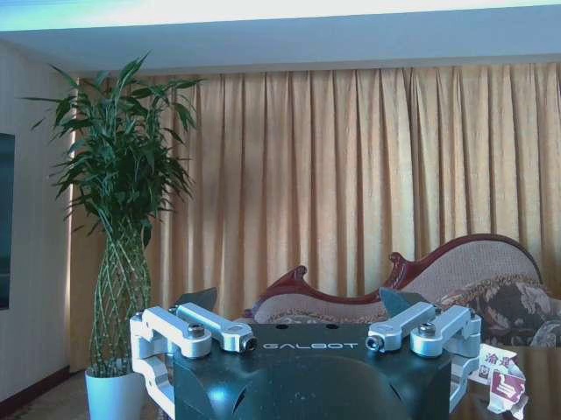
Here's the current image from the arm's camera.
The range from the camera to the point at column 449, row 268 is 1.95 m.
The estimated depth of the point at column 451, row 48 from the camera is 2.23 m.
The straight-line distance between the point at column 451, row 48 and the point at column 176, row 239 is 2.34 m.
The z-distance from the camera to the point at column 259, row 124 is 2.67 m.
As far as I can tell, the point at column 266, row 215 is 2.64 m from the camera.
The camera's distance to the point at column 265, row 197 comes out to 2.64 m.
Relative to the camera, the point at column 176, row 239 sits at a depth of 2.65 m.
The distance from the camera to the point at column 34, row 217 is 2.34 m.
